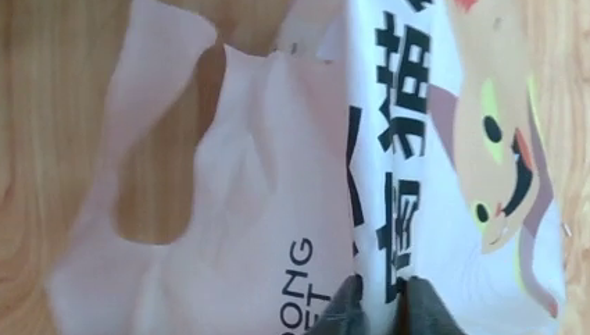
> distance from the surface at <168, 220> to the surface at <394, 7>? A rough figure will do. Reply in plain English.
distance from the surface at <168, 220> to the surface at <394, 7> is roughly 19 cm
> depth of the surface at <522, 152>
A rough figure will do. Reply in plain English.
The depth of the surface at <522, 152> is 19 cm.
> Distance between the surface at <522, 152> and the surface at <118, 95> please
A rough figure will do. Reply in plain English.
The direct distance between the surface at <522, 152> and the surface at <118, 95> works out to 19 cm.
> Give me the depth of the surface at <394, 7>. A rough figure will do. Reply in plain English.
The surface at <394, 7> sits 12 cm from the camera.
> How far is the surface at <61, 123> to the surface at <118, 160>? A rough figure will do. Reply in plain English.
Taking depth into account, the surface at <61, 123> and the surface at <118, 160> are 3 cm apart.
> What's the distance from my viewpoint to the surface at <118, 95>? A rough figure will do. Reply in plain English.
The photo places the surface at <118, 95> at a depth of 29 cm.
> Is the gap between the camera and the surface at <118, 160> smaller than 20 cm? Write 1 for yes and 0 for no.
0
